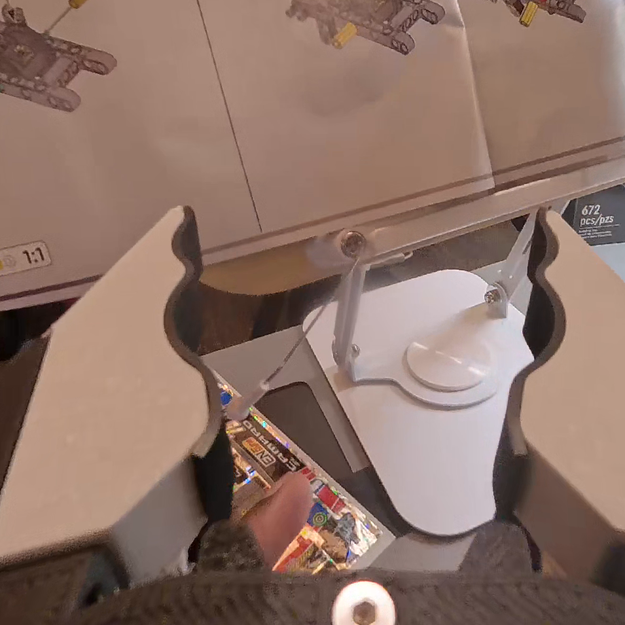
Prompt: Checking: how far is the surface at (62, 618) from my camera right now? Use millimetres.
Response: 60mm

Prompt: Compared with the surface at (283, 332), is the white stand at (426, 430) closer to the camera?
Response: yes

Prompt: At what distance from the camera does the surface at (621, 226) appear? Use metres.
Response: 0.474m

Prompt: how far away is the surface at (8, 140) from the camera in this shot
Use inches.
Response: 7.9in

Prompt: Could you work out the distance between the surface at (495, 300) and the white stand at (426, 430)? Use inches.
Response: 5.1in

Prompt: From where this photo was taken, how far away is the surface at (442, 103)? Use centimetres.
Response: 21.8cm

